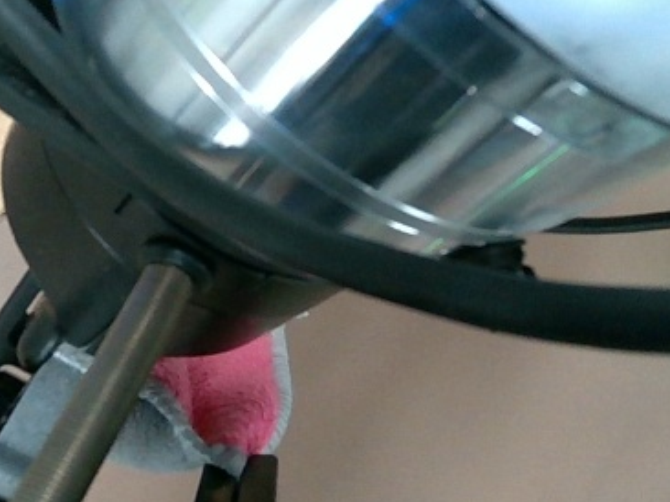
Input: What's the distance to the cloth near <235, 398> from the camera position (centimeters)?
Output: 17.4
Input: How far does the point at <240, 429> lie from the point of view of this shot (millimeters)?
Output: 165
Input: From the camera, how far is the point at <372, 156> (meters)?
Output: 0.097
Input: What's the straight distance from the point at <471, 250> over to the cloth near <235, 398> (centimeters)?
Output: 6.9
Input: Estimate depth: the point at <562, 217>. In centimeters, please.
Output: 11.3
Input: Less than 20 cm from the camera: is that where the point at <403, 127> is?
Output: yes
